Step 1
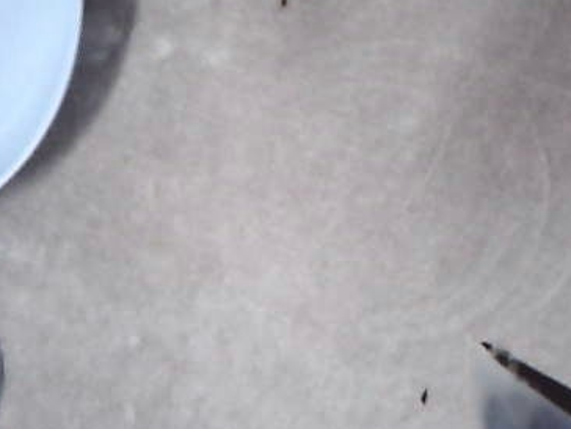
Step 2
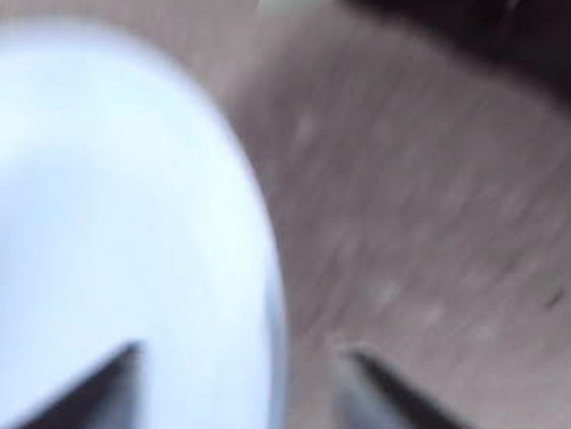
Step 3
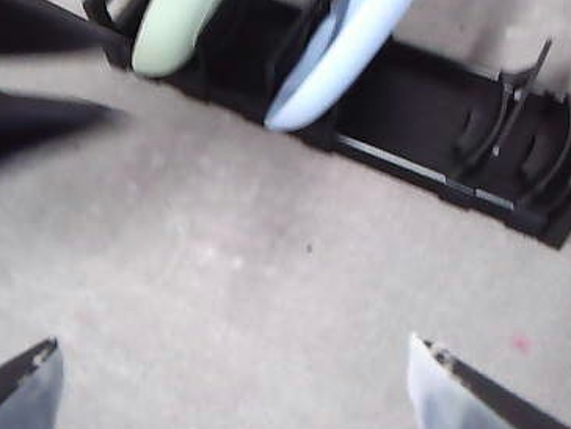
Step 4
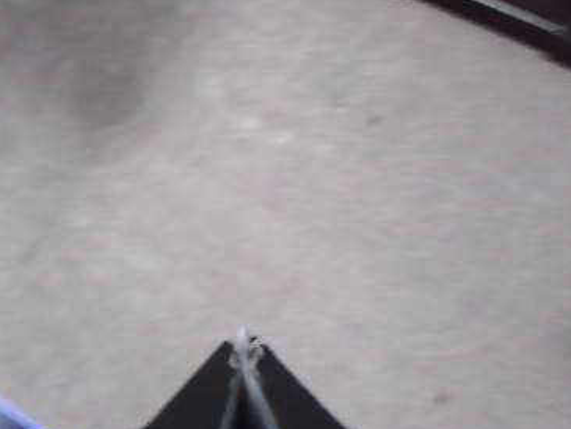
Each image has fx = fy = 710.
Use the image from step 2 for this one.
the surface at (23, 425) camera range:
3.6 inches
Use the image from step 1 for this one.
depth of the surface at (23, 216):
12.4 inches
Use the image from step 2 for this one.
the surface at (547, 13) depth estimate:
13.1 inches
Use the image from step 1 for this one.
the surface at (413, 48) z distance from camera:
10.7 inches
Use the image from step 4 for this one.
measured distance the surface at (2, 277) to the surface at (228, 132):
6.6 inches
